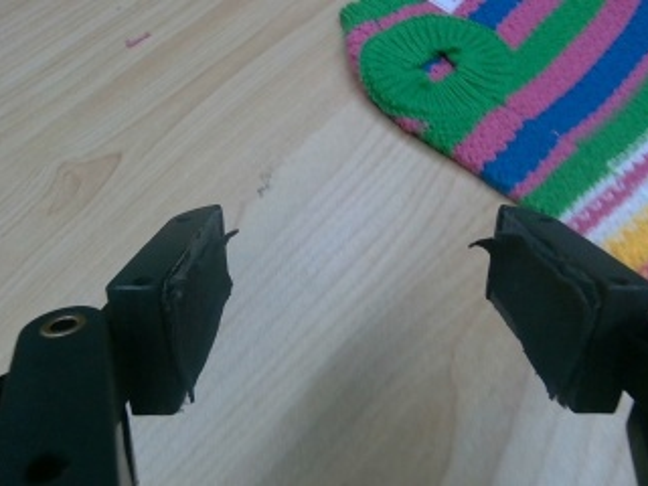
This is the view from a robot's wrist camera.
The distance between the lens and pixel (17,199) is 18.9 centimetres.
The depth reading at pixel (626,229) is 15.3 centimetres.
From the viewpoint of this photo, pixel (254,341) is 15.2 centimetres away.
